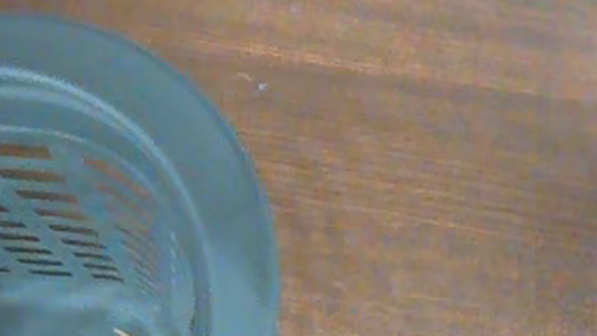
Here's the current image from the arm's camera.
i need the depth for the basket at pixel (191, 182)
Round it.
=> around 7 in
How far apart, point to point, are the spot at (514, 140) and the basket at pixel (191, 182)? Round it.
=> around 14 in
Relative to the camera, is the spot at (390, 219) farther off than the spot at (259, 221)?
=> yes
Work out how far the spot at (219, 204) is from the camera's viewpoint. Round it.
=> around 7 in
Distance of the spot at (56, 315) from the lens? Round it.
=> around 16 in
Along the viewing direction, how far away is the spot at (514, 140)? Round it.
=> around 19 in
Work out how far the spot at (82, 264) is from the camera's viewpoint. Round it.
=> around 15 in
